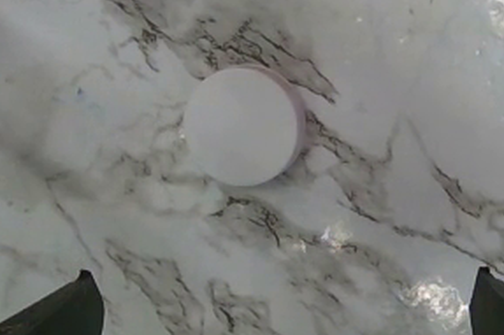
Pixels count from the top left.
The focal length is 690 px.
Operator: Let me know the depth of the white cap located at (x=241, y=127). Measure in centimetres. Return JSON.
Robot: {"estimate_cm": 22.3}
Operator: Do you know how wide the white cap located at (x=241, y=127) is (centimetres)? Return JSON.
Robot: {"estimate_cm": 4.1}
